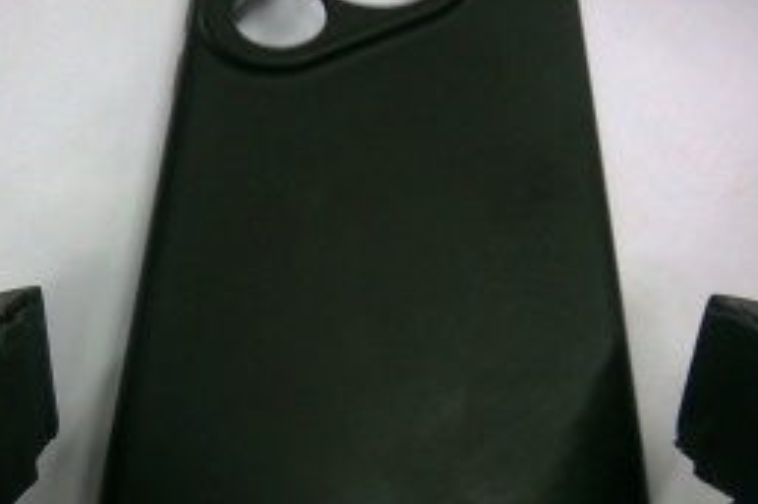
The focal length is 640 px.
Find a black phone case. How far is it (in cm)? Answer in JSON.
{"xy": [373, 481], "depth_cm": 8.8}
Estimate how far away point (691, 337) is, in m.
0.108
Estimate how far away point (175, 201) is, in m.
0.104
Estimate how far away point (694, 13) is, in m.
0.138
